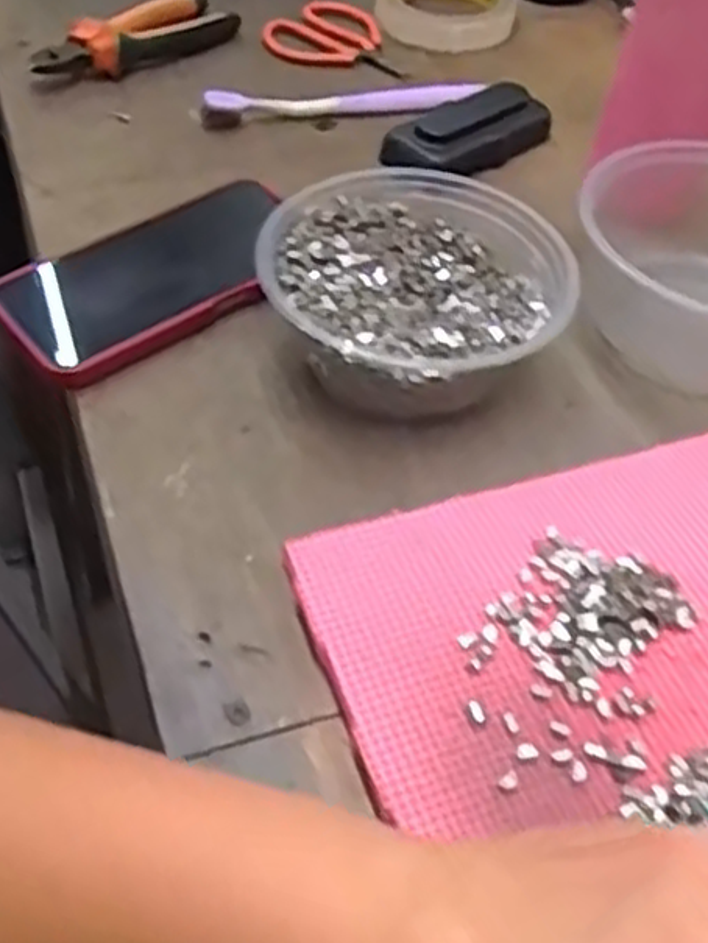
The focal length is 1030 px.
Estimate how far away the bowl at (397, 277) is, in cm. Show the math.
Edges: (256, 279), (580, 279)
Real size across the view ~ 15.1 cm
Size in the image = 580 - 256 = 324 px
Distance from the camera = focal length * real size / size in the image = 1030 * 15.1 / 324 = 48.0 cm
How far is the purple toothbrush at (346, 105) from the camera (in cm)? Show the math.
Edges: (201, 100), (479, 91)
Real size across the view ~ 17.6 cm
Size in the image = sqrt((479 - 201)**2 + (100 - 91)**2) = 278 px
Distance from the camera = focal length * real size / size in the image = 1030 * 17.6 / 278 = 65.2 cm
